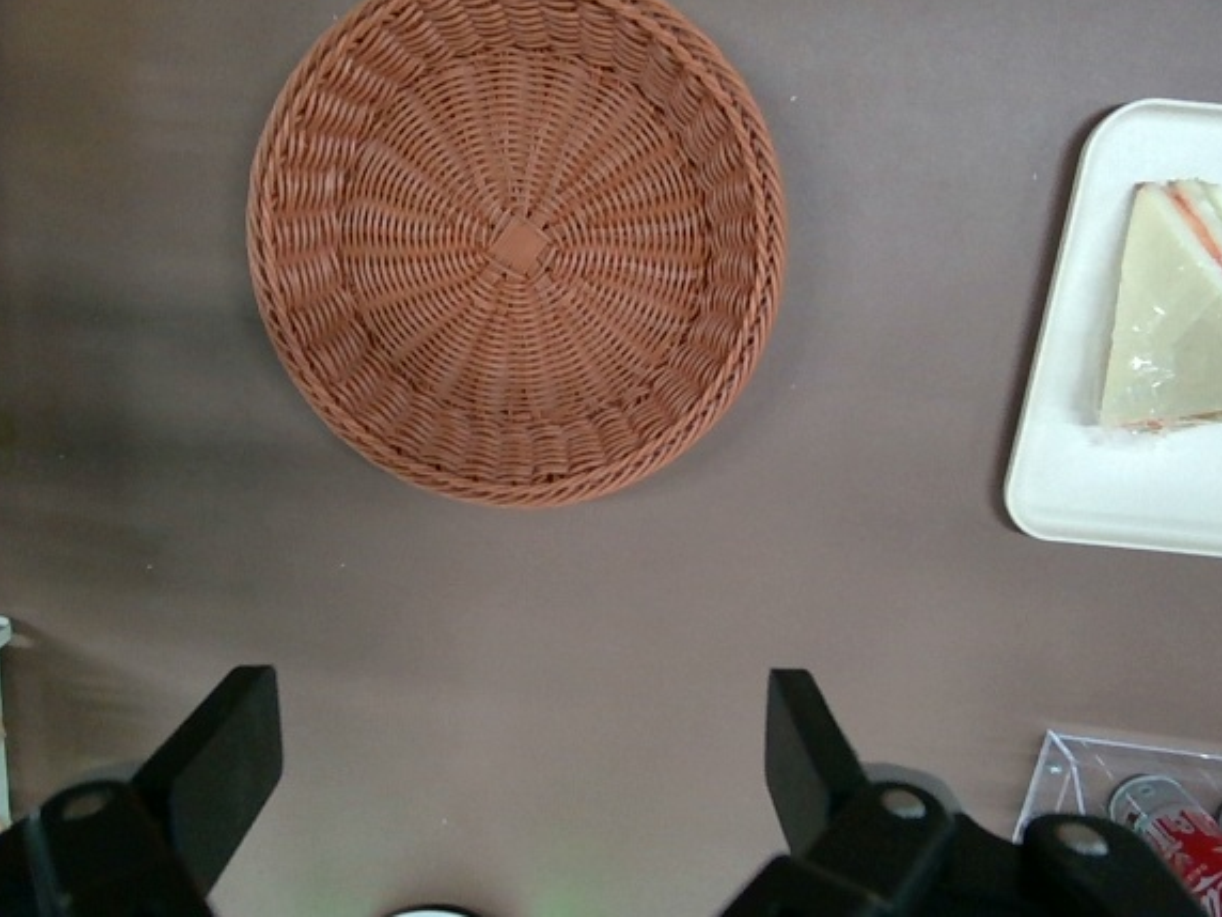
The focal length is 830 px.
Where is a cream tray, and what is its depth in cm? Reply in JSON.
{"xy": [1099, 488], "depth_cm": 52.5}
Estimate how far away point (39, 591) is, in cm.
57.8
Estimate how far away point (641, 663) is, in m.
0.57
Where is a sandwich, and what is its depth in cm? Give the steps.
Pixel: (1178, 308)
Endpoints: (1183, 180), (1183, 424)
Apparent size = 424 - 180 = 244 px
Real size ≈ 14.1 cm
Distance = focal length × real size / apparent size = 830 × 14.1 / 244 = 48.0 cm
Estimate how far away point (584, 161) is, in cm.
47.5
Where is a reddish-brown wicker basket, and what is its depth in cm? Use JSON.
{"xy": [515, 229], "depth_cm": 48.6}
